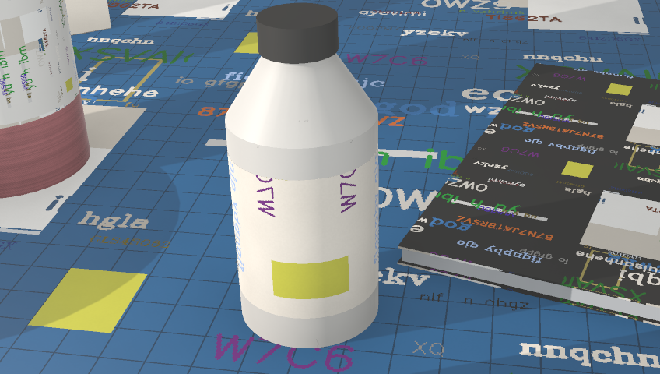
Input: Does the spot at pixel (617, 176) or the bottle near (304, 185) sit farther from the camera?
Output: the spot at pixel (617, 176)
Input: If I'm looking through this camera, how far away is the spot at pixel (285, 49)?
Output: about 33.3cm
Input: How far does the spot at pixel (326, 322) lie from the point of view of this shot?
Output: about 37.4cm
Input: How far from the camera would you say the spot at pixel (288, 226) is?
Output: about 35.2cm
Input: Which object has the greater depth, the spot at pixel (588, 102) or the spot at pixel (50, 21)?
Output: the spot at pixel (588, 102)
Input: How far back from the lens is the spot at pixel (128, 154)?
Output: about 53.8cm
